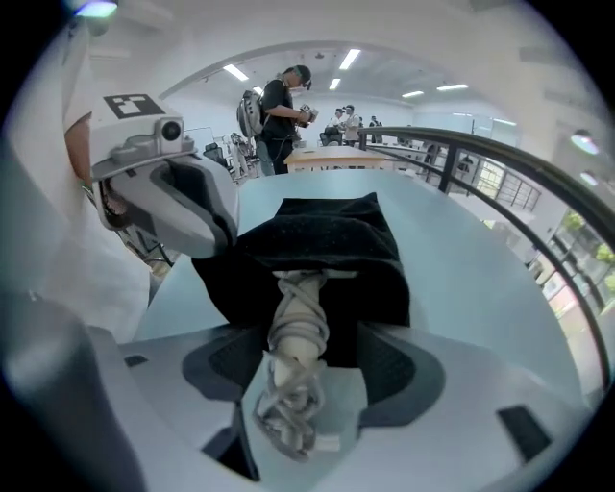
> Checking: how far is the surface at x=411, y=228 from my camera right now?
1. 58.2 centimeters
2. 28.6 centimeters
2. 28.6 centimeters
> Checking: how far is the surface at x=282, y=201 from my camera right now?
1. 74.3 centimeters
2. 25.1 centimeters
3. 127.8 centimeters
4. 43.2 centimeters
4. 43.2 centimeters
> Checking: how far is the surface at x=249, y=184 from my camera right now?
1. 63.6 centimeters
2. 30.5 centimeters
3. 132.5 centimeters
1. 63.6 centimeters
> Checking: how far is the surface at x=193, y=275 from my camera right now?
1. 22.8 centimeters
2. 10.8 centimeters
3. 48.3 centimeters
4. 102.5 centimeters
1. 22.8 centimeters
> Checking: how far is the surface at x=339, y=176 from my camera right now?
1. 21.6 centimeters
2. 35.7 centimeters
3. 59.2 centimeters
3. 59.2 centimeters
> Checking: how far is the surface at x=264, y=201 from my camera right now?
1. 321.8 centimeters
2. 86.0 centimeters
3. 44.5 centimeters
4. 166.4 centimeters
3. 44.5 centimeters
